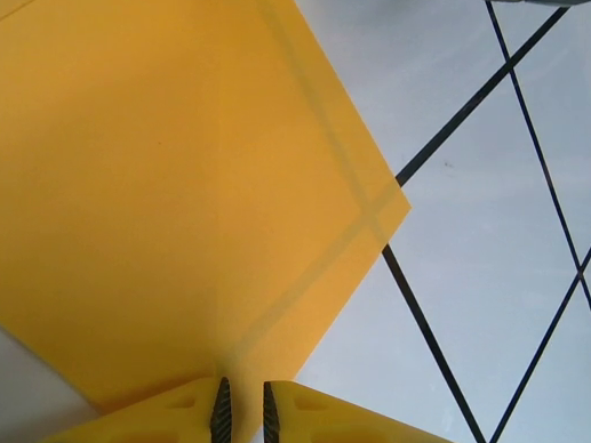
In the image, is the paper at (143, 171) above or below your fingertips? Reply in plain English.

The paper at (143, 171) appears above the fingertips in the image.

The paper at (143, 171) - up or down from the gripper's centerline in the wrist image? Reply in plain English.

The answer is up.

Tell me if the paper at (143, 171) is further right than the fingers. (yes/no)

no

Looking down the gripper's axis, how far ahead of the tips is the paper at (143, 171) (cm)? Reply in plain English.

Something like 1.6 cm.

